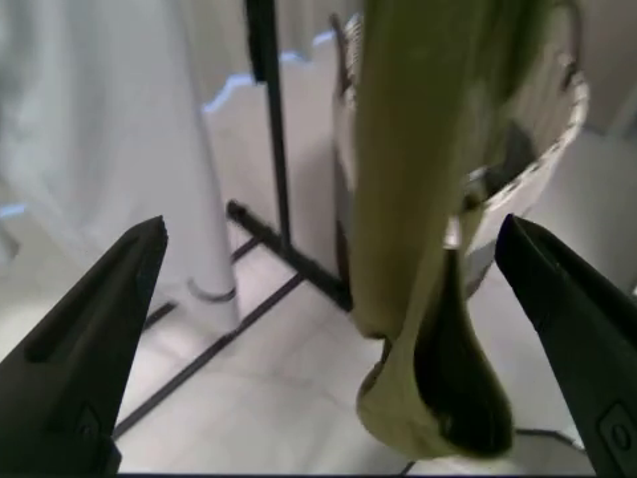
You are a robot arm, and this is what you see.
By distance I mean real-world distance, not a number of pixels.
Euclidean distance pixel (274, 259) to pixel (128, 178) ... 53.1cm
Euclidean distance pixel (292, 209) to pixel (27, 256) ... 61.8cm
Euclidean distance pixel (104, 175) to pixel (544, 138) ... 55.6cm
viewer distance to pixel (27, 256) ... 92.9cm
